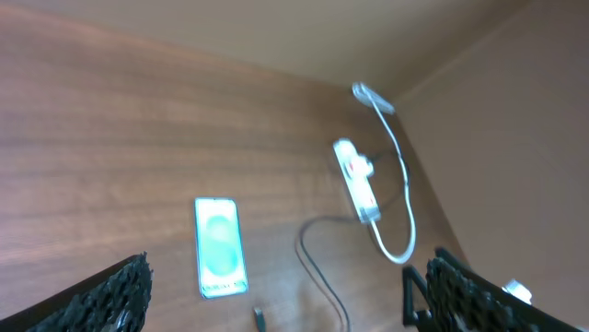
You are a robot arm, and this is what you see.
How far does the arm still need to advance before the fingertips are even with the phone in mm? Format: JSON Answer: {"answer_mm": 279}
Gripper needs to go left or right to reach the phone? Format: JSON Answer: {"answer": "left"}
